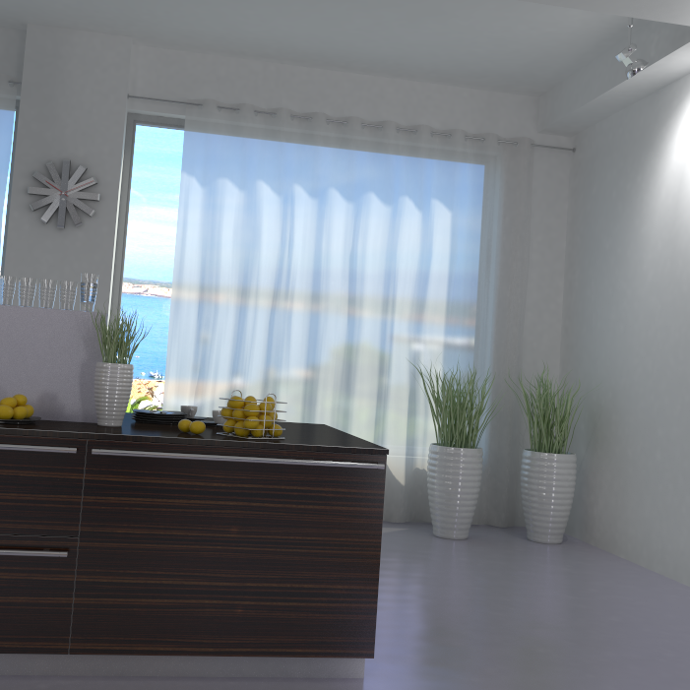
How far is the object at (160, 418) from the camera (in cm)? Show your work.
Edges: (132, 417), (181, 419)
Real size ≈ 21.2 cm
Size in the image = √((181 - 132)² + (419 - 417)²) = 49 px
Focal length ≈ 870 px
Depth = focal length · real size / size in the image = 870 · 21.2 / 49 = 376.4 cm
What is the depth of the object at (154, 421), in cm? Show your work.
Edges: (132, 419), (178, 422)
Real size ≈ 19.8 cm
Size in the image = √((178 - 132)² + (422 - 419)²) = 46 px
Depth = focal length · real size / size in the image = 870 · 19.8 / 46 = 374.5 cm
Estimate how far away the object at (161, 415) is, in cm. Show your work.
Edges: (131, 414), (184, 415)
Real size ≈ 23.0 cm
Size in the image = √((184 - 131)² + (415 - 414)²) = 53 px
Depth = focal length · real size / size in the image = 870 · 23.0 / 53 = 377.5 cm
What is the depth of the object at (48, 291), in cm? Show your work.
Edges: (49, 279), (47, 308)
Real size ≈ 11.9 cm
Size in the image = √((49 - 47)² + (308 - 279)²) = 29 px
Depth = focal length · real size / size in the image = 870 · 11.9 / 29 = 357.0 cm
